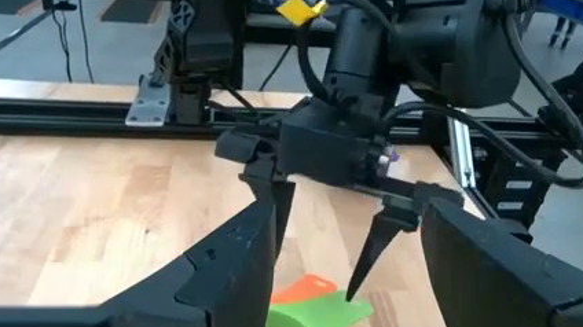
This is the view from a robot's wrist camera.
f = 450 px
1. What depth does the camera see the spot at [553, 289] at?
~0.063 m
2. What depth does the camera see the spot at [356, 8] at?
~0.280 m
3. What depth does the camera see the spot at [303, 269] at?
~0.429 m
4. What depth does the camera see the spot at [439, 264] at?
~0.094 m
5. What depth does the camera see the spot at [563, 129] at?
~0.706 m
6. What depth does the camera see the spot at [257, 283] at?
~0.089 m
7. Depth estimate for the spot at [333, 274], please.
~0.429 m
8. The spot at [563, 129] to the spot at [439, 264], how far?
~0.742 m
